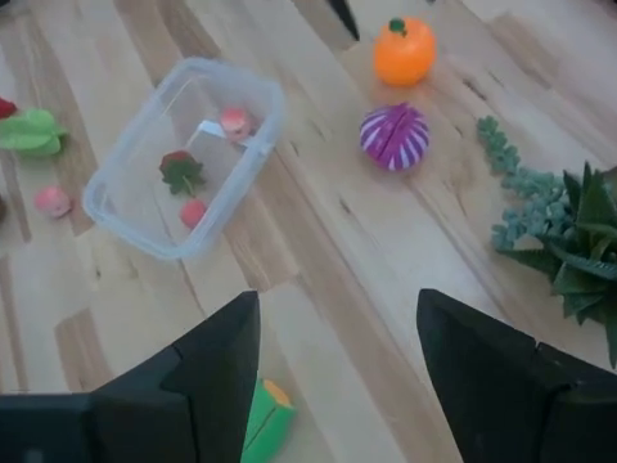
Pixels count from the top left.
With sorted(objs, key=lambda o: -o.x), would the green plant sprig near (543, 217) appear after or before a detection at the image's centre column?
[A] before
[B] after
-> [A] before
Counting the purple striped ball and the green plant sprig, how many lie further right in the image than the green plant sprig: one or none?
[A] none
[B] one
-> [A] none
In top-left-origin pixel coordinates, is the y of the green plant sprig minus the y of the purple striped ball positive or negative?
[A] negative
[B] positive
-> [B] positive
